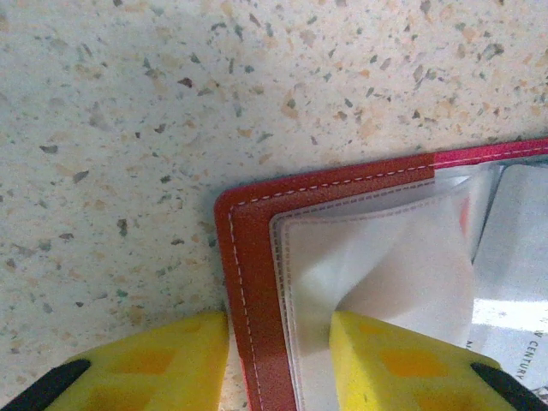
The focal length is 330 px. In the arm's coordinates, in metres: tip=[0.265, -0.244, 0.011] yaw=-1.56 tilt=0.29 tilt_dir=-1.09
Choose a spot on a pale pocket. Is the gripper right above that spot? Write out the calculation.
Pale pocket: pixel (377, 257)
Where the gripper would land: (278, 327)
Gap right in the image ≈ 0.025 m
Gap up in the image ≈ 0.021 m
Image right, in the arm's axes = (cos(yaw), sin(yaw)) = (cos(-1.56), sin(-1.56)) = (0.011, -1.000)
Image up, in the arm's axes = (-sin(yaw), cos(yaw)) = (1.000, 0.011)
Move = gap right × image right + gap up × image up = 0.025 × (0.011, -1.000) + 0.021 × (1.000, 0.011) = (0.021, -0.025) m
Goal = tip + move = (0.265, -0.244) + (0.021, -0.025) = (0.286, -0.269) m
Distance to move = √(0.021² + (-0.025)²) = 0.033 m
Lined up (within 0.02 m)? 0.033 ≥ 0.02, so no
